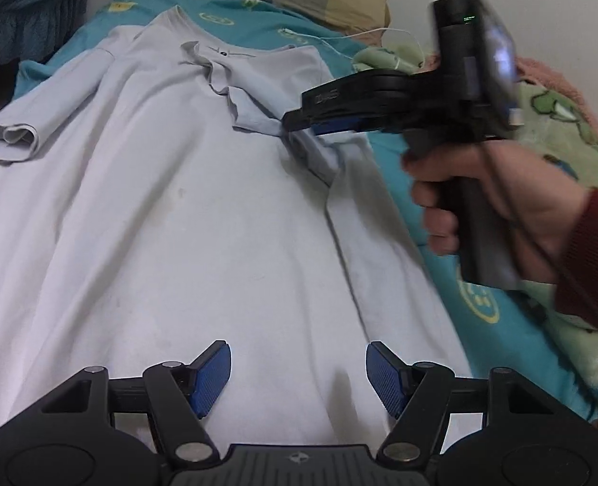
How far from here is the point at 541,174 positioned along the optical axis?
15.9 centimetres

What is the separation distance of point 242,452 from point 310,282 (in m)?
0.163

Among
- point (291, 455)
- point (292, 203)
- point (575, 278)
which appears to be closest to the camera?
point (291, 455)

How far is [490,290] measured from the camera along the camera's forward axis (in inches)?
14.06

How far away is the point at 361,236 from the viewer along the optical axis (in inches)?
10.14

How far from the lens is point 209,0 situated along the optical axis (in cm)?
64.4

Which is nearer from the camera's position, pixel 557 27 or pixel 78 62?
pixel 78 62

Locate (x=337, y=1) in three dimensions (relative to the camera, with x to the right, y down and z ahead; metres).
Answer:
(0.108, -0.701, 0.852)

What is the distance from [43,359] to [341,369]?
15.1cm

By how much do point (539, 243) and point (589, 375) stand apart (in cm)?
30.9

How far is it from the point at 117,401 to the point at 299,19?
3.032ft

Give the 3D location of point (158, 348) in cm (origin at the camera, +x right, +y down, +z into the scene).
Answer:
(-6.6, 4.9, 15.2)

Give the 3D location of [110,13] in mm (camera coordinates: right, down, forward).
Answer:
(-334, -416, 469)

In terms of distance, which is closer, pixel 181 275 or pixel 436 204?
pixel 181 275

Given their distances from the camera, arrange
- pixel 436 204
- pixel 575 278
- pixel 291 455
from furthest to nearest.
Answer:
pixel 436 204 → pixel 575 278 → pixel 291 455

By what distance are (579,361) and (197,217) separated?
0.455m

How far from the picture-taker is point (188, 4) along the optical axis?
58.1cm

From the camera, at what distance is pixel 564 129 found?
1.288 ft

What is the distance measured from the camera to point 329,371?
182 mm

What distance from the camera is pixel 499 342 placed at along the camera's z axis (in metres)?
0.287

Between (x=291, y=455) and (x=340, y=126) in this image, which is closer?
(x=291, y=455)

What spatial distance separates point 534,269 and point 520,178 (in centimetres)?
5.7

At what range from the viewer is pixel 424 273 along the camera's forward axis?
0.834ft
